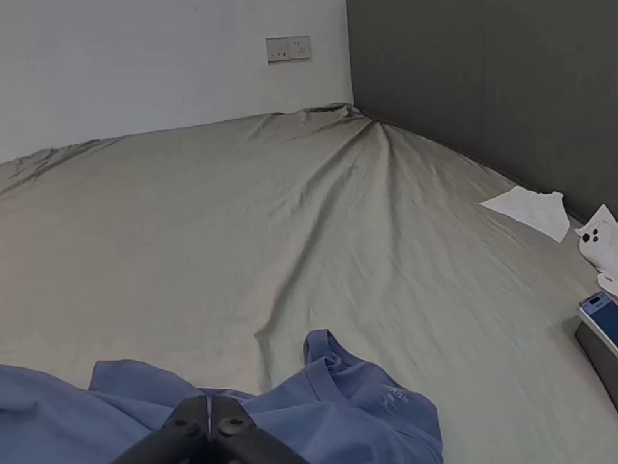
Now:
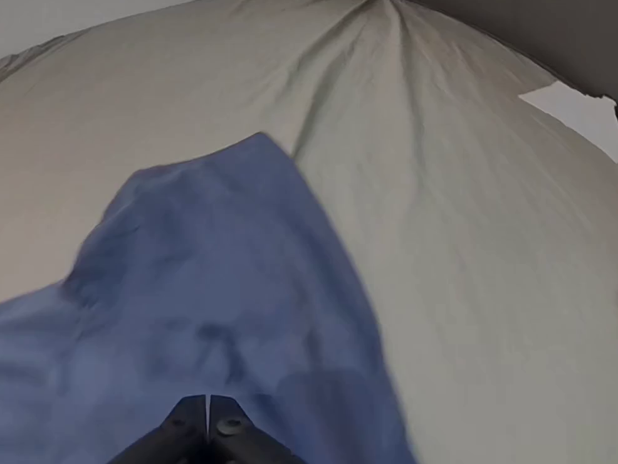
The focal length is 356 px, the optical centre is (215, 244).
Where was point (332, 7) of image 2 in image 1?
[334, 136]
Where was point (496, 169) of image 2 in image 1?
[453, 259]
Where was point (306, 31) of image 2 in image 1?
[312, 158]
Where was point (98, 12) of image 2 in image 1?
[132, 123]
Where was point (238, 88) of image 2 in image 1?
[261, 203]
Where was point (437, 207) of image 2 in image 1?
[407, 286]
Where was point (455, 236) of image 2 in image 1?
[419, 303]
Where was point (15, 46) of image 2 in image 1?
[55, 141]
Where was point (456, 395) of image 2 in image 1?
[423, 396]
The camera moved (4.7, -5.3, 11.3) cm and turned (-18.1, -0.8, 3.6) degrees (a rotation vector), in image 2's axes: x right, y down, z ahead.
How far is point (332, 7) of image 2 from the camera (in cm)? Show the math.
Match in image 1: (334, 136)
Lens distortion: too large to triangulate
Estimated depth ~ 68.1 cm
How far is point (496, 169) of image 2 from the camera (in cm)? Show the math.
Match in image 1: (453, 259)
Lens distortion: too large to triangulate
Estimated depth ~ 26.6 cm
